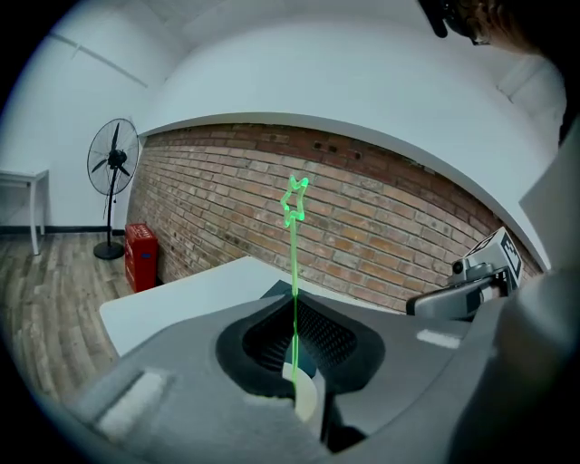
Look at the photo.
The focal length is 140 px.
[request] The surface at column 186, row 144 and the brick wall seen at column 389, row 227: which one is nearer to the camera?
[A] the brick wall seen at column 389, row 227
[B] the surface at column 186, row 144
[reply] [A]
[request] The surface at column 200, row 256 and the surface at column 379, row 151: which one is nearer to the camera?
[A] the surface at column 379, row 151
[B] the surface at column 200, row 256
[reply] [A]
[request] The surface at column 338, row 260 and the surface at column 202, row 193: which one is nearer to the camera?
[A] the surface at column 338, row 260
[B] the surface at column 202, row 193
[reply] [A]
[request] is the camera less than 20 cm away from the surface at column 388, row 285
[A] Yes
[B] No
[reply] [B]
